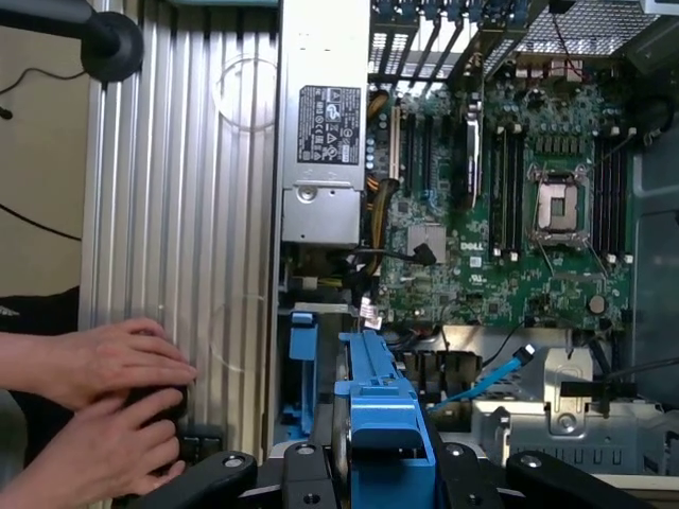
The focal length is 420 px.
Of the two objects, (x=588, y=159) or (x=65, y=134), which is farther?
(x=65, y=134)

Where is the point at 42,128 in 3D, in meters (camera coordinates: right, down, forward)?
(-0.965, -0.426, 1.346)

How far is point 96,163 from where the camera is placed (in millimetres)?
505

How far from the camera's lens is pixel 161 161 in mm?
510

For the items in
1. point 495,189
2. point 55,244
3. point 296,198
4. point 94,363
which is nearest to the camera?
point 296,198

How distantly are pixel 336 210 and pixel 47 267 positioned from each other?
1349 millimetres

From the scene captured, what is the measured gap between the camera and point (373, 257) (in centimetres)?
41.2

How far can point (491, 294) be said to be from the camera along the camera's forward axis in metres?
0.49

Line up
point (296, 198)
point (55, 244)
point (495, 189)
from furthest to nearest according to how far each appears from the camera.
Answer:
point (55, 244) > point (495, 189) > point (296, 198)

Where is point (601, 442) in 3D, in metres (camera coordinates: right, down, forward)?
(0.261, 0.182, 0.410)

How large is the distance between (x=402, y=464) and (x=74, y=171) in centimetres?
155.9

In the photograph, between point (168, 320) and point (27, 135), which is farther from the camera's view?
point (27, 135)

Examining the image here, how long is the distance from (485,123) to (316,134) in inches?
9.82

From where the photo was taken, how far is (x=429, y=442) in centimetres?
10.1

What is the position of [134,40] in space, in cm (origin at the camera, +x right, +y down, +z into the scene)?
(-24.9, -26.6, 50.2)

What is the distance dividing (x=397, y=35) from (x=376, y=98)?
6.0 centimetres

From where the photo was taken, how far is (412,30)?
390mm

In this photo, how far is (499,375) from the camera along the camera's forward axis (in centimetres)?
37.5

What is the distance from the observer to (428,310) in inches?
19.35

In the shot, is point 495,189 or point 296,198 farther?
point 495,189

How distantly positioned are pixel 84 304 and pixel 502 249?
19.74 inches

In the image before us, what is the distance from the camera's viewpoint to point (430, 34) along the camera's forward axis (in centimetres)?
39.8

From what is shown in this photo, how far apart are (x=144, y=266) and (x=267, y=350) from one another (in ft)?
0.85
